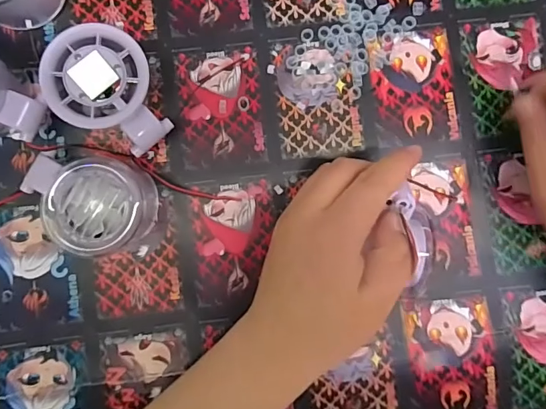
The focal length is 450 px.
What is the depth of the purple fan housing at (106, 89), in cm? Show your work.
Opposite edges: (55, 37), (159, 142)
True span ~ 9.2 cm
Span in pixels = sqrt((159 - 55)**2 + (142 - 37)**2) = 148 px
Distance = focal length * true span / span in pixels = 450 * 9.2 / 148 = 28.0 cm
